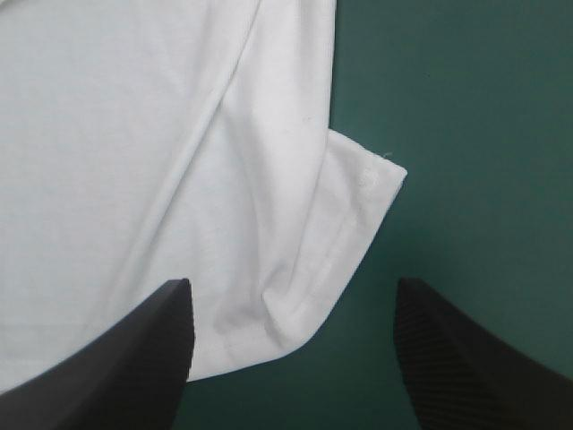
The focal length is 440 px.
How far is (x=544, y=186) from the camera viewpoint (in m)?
0.253

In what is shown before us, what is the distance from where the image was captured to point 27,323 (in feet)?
1.002

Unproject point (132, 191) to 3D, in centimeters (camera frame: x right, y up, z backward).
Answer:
(-9.9, 0.2, -28.9)

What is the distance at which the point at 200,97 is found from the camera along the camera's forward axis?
28.8 cm

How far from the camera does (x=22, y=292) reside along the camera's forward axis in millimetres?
308

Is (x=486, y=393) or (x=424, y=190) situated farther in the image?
(x=424, y=190)

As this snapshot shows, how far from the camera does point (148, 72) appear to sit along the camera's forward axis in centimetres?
29.9

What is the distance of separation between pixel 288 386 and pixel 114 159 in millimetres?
184

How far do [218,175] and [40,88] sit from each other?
14.9 centimetres

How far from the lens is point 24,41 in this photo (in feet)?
1.077

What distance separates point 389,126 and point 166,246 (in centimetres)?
16.1

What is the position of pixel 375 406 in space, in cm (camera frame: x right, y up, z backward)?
(5.4, -12.7, -26.7)

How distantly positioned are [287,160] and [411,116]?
0.080 m

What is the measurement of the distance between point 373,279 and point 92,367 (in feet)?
0.702

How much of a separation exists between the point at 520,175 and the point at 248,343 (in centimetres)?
19.0

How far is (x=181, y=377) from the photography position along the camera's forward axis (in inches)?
4.40

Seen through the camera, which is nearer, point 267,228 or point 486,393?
point 486,393

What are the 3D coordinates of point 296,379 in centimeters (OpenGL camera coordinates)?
(0.7, -11.6, -27.8)

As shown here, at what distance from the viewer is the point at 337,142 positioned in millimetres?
273

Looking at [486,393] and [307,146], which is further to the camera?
[307,146]

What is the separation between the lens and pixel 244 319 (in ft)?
0.892
